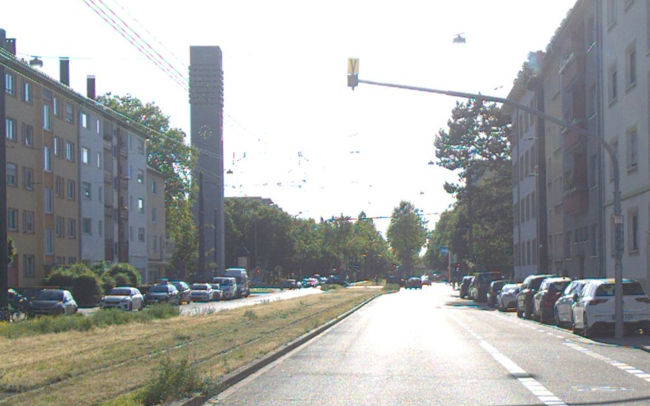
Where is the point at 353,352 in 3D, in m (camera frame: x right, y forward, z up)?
(0.59, 22.56, -2.97)

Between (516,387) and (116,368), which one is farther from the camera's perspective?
(116,368)

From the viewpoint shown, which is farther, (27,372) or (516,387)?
(27,372)

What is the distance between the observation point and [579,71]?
52.5 m

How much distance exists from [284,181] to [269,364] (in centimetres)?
2989

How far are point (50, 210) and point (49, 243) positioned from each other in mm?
2365

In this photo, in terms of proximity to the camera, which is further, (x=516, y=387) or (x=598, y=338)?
(x=598, y=338)

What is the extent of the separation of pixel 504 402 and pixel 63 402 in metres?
5.39

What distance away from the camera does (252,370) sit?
17.7 metres

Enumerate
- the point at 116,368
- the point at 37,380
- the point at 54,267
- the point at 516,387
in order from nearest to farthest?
the point at 516,387, the point at 37,380, the point at 116,368, the point at 54,267

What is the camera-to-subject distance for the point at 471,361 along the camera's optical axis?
1968cm

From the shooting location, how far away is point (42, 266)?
78.9 metres

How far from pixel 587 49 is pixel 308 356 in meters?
34.4

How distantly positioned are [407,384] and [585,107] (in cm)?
4129

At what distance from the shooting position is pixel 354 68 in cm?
2684

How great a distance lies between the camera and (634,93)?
4177 cm

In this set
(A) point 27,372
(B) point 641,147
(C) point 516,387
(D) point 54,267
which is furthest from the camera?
(D) point 54,267

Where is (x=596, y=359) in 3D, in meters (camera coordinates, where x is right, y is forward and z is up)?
(5.04, 19.70, -2.77)

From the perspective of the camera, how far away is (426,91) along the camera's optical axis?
87.4ft

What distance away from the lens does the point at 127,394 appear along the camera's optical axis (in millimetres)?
13660

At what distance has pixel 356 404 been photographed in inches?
517

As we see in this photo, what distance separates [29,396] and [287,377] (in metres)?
4.19

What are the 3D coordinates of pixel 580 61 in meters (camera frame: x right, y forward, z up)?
(12.47, 52.51, 6.63)
